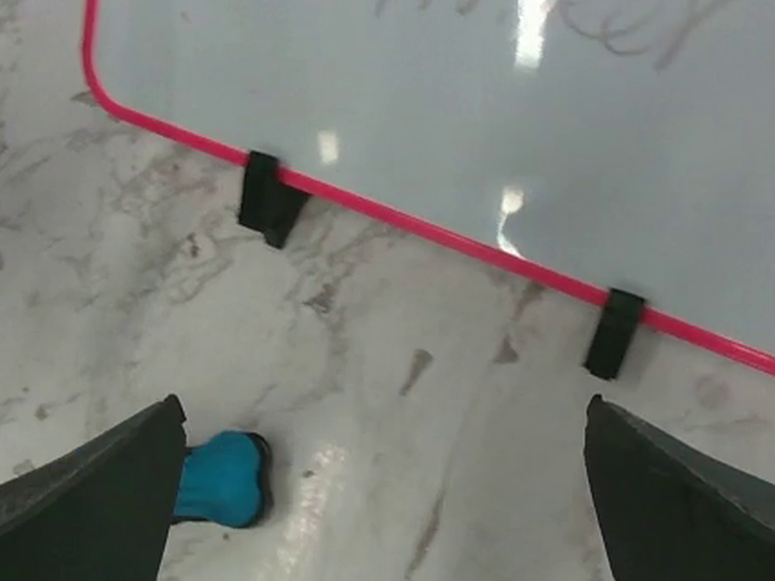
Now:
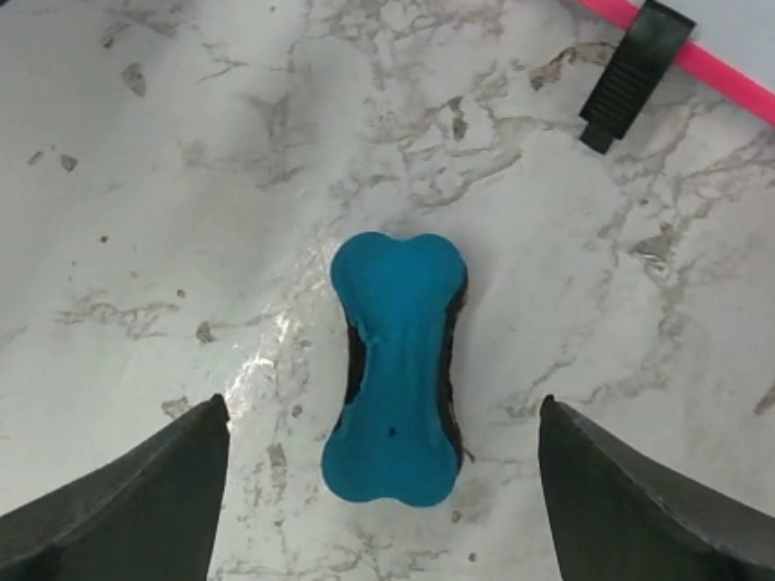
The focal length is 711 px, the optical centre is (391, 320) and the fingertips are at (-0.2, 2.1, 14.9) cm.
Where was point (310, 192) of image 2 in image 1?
[105, 308]
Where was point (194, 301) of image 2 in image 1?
[34, 393]
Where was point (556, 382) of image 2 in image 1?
[270, 401]
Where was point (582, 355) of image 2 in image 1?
[283, 379]
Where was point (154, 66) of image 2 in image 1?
[9, 249]
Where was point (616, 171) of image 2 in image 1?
[292, 257]
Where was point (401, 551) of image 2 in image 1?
[178, 541]
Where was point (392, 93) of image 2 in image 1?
[152, 238]
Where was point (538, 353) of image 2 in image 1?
[255, 384]
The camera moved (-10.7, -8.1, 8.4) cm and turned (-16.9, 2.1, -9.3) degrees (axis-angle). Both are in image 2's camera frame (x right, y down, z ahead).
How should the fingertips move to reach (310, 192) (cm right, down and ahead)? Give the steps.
Same point in image 1: (105, 308)
Lens distortion: small
Without the rotation = (105, 308) rotated by (16.9, -2.1, 9.3) degrees = (80, 36)
Shift in x = 80 - 310 = -230 px
Pixels from centre = 80 - 391 = -311 px
Depth = (focal length * move right - pixels from centre * move ahead) / shift = (711 * (-10.7) - (-311) * 8.4) / (-230) = (-7607.7 - (-2612.4)) / (-230) = -4995.3 / (-230) = 21.7 cm
Right of the camera = (x - centre x) * depth / focal length = (310 - 391) * 21.7 / 711 = -2.5 cm
Down from the camera = (y - centre y) * depth / focal length = (192 - 320) * 21.7 / 711 = -3.9 cm
From the fingertips = (right, down, depth) - fingertips = (-2.5, -3.9, 21.7) - (-0.2, 2.1, 14.9) = (-2.3, -6.0, 6.8) cm
Between the fingers? no
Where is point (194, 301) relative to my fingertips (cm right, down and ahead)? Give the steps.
Same point in image 1: (34, 393)
Lens distortion: small
Without the rotation = (34, 393) rotated by (16.9, -2.1, 9.3) degrees = (1, 117)
Shift in x = 1 - 194 = -193 px
Pixels from centre = 1 - 391 = -390 px
Depth = (focal length * move right - pixels from centre * move ahead) / shift = (711 * (-10.7) - (-390) * 8.4) / (-193) = (-7607.7 - (-3276)) / (-193) = -4331.7 / (-193) = 22.4 cm
Right of the camera = (x - centre x) * depth / focal length = (194 - 391) * 22.4 / 711 = -6.2 cm
Down from the camera = (y - centre y) * depth / focal length = (301 - 320) * 22.4 / 711 = -0.6 cm
From the fingertips = (right, down, depth) - fingertips = (-6.2, -0.6, 22.4) - (-0.2, 2.1, 14.9) = (-6.0, -2.7, 7.5) cm
Between the fingers? no
